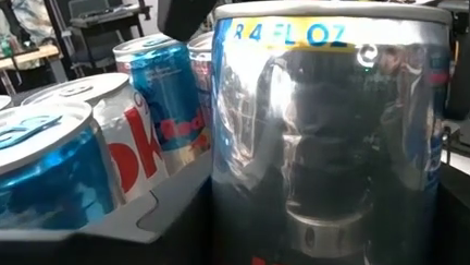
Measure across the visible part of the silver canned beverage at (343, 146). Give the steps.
True span ≈ 5.0 cm
Endpoints: (213, 146), (441, 146)
Span in pixels = 441 − 213 = 228 px
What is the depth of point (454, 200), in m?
0.074
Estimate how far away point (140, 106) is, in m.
0.197
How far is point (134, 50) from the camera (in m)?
0.221
